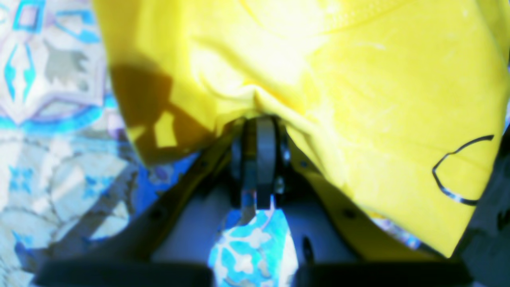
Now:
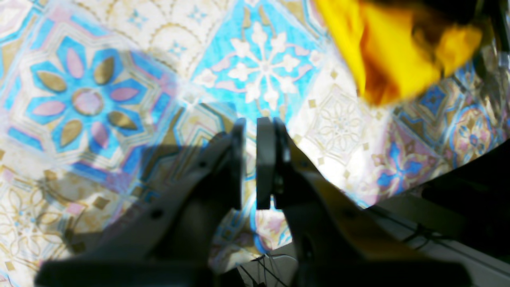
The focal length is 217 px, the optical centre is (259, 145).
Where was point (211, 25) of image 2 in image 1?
hidden
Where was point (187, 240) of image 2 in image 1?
on the gripper
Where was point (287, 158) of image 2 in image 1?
on the gripper
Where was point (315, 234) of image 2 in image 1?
on the gripper
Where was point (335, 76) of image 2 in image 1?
hidden
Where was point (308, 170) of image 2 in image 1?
on the gripper
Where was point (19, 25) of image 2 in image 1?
out of view
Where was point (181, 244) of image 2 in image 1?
on the gripper
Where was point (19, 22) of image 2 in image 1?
out of view
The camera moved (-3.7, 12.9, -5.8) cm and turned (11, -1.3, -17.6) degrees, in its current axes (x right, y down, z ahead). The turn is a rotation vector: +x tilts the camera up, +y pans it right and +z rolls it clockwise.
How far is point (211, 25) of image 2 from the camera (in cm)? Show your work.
In image 1: hidden, so can't triangulate
Depth by eye ≈ 15.6 cm
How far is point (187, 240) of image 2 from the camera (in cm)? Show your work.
In image 1: it moves with the camera, so can't triangulate
Depth by eye ≈ 6.8 cm
